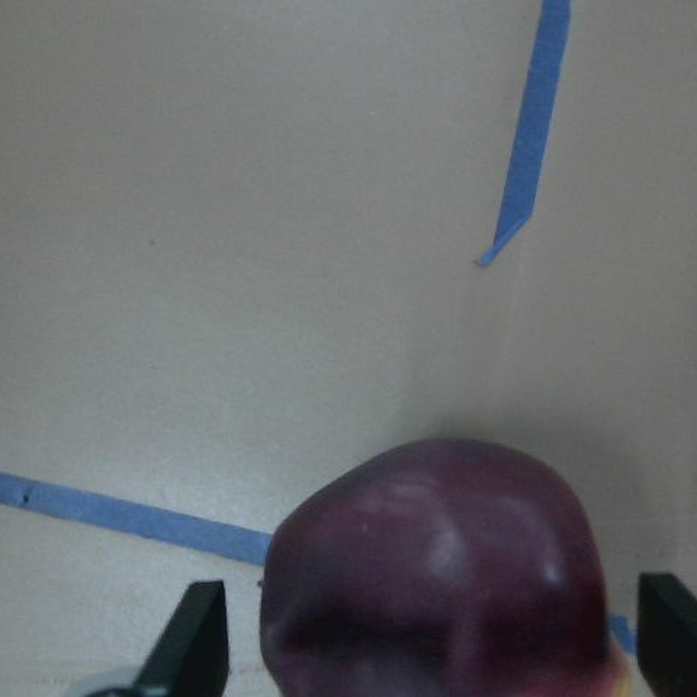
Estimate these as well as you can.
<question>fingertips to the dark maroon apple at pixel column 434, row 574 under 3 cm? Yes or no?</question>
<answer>yes</answer>
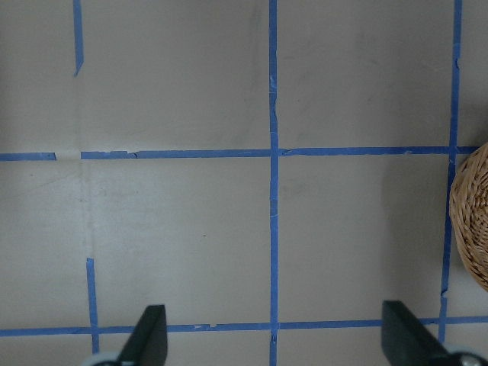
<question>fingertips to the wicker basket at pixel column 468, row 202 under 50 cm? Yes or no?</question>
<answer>yes</answer>
